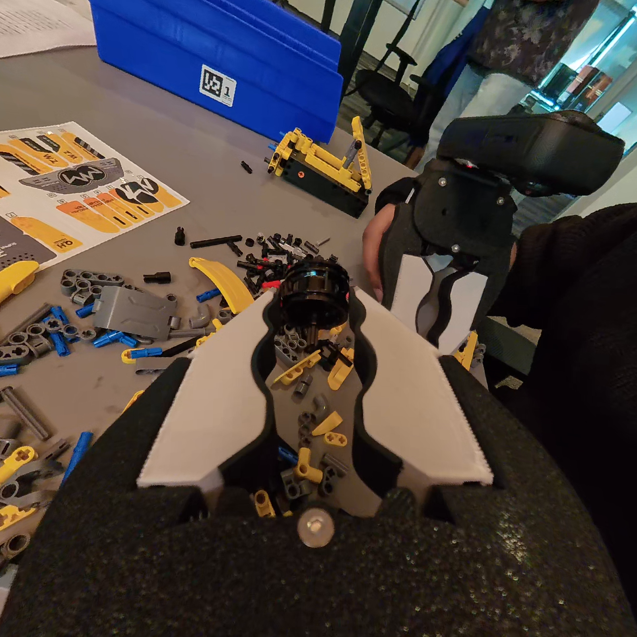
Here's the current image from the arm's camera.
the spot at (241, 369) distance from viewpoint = 88 millimetres
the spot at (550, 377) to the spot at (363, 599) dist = 354 millimetres
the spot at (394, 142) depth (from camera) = 2759 millimetres
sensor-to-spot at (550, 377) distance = 317 millimetres
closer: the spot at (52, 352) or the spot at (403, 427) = The spot at (403, 427)
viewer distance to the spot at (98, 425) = 157 millimetres
